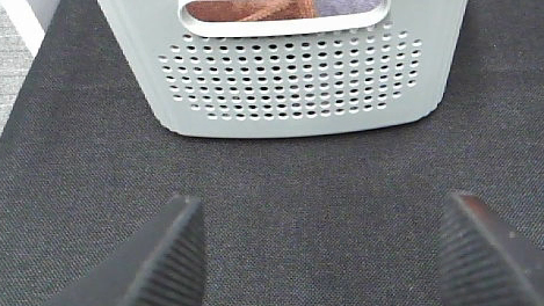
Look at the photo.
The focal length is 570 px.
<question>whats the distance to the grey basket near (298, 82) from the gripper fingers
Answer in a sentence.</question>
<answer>The straight-line distance between the gripper tips and the grey basket near (298, 82) is 10.4in.</answer>
